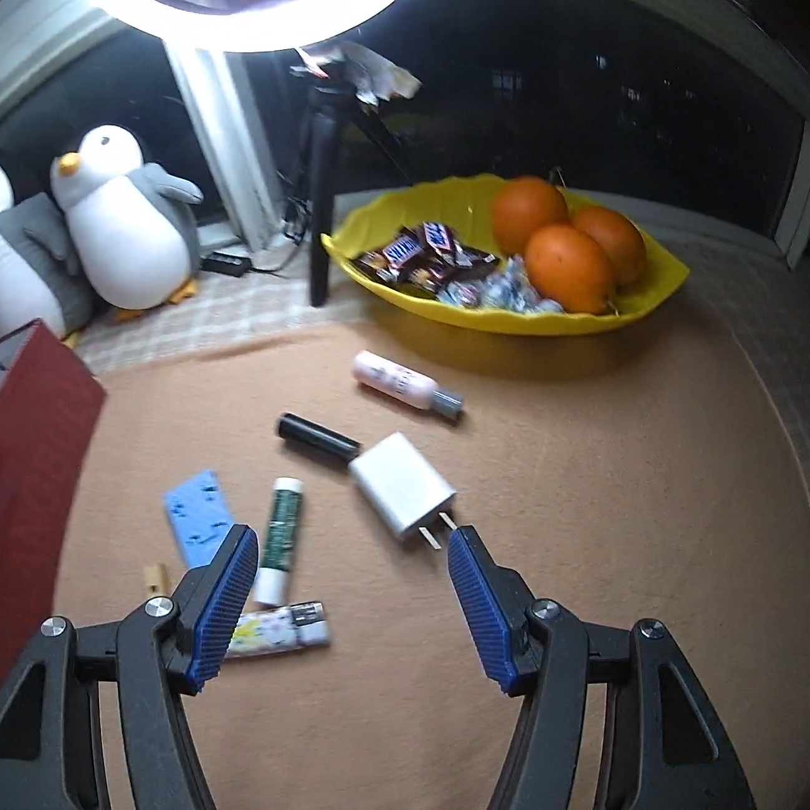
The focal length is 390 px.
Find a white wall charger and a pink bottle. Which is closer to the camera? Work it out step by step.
White wall charger: pixel (392, 473), depth ≈ 19.5 cm
Pink bottle: pixel (403, 384), depth ≈ 22.8 cm
Compare the depths: 19.5 < 22.8
Closer: white wall charger
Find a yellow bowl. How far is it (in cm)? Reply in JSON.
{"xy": [455, 200], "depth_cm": 31.1}
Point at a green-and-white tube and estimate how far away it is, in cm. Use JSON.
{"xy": [278, 555], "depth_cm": 19.0}
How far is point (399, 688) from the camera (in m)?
0.157
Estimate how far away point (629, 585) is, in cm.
15.8
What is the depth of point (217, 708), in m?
0.160
